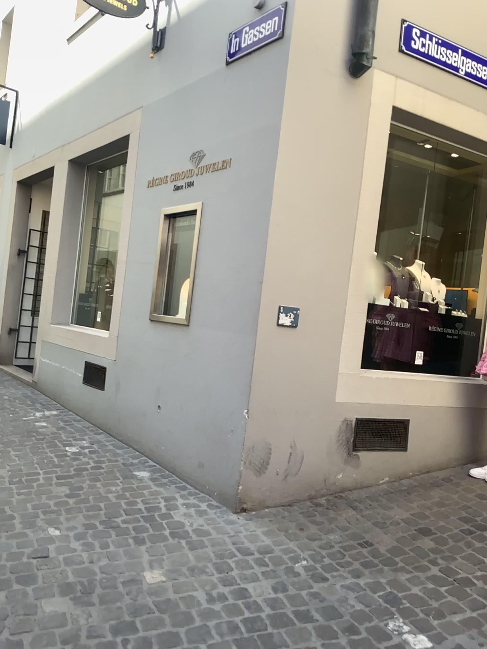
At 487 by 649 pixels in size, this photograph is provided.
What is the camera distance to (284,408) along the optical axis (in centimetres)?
321

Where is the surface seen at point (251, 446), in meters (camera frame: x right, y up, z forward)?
(0.04, -0.72, 3.13)

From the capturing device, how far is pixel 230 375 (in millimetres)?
3236

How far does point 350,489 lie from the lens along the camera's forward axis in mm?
3465

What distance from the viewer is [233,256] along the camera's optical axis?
3.31m

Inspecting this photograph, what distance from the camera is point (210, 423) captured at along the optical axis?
11.0ft

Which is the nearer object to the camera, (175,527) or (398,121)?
(175,527)

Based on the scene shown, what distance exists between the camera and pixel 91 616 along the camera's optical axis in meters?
2.05

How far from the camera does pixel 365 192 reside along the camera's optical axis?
11.2ft

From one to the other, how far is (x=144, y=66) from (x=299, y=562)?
405 centimetres

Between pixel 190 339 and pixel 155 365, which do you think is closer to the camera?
pixel 190 339

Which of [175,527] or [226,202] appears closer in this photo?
[175,527]

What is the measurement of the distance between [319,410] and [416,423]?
85cm

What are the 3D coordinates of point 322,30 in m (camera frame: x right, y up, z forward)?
(0.46, 1.73, 3.19)

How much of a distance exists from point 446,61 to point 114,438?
366 cm

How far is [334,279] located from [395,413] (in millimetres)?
1047

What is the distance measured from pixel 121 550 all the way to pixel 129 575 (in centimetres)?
22

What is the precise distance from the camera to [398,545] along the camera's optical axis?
2.81m

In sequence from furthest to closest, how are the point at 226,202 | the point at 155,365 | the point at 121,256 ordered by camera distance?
1. the point at 121,256
2. the point at 155,365
3. the point at 226,202

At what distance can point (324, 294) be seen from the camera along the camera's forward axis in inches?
130

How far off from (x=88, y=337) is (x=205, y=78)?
2493 millimetres

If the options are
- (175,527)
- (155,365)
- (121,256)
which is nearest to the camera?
(175,527)

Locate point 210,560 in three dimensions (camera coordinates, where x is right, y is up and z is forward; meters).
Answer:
(-0.16, -1.12, 2.54)
